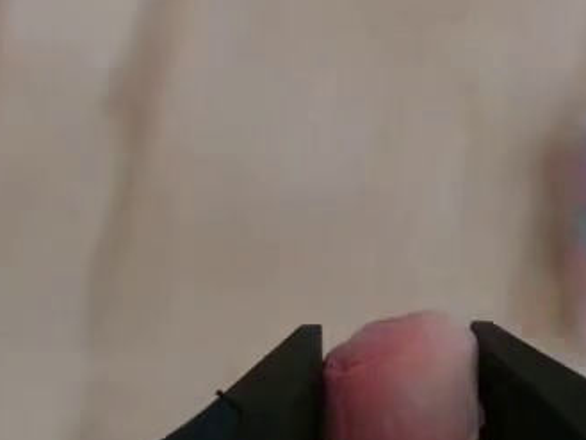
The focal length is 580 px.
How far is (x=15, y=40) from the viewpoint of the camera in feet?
0.580

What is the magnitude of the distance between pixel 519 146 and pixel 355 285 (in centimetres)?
8.0

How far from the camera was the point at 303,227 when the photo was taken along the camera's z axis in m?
0.197

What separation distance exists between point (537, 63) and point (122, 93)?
0.145 metres

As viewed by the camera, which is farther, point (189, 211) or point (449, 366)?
point (189, 211)

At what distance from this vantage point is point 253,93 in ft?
0.624

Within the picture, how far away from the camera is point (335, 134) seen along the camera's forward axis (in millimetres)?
196

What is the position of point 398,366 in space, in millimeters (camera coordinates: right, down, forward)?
(16, 22, 85)

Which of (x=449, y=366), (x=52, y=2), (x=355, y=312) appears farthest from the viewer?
(x=355, y=312)

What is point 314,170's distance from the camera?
0.196 meters

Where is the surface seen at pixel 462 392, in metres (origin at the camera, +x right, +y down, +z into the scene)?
(0.026, 0.026, 0.085)

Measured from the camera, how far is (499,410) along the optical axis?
83 mm

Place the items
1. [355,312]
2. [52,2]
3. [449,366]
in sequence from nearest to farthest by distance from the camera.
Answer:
[449,366] → [52,2] → [355,312]

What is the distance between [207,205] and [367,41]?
3.02 inches

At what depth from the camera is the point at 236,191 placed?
19.2 centimetres

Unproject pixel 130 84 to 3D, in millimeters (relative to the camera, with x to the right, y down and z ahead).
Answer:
(-49, -41, 183)

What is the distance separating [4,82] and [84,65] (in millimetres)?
23

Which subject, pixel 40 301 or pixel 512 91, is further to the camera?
pixel 512 91

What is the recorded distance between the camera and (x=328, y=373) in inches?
3.54

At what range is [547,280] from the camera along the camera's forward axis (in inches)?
8.50

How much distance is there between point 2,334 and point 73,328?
2.1cm

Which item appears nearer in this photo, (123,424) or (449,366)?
(449,366)
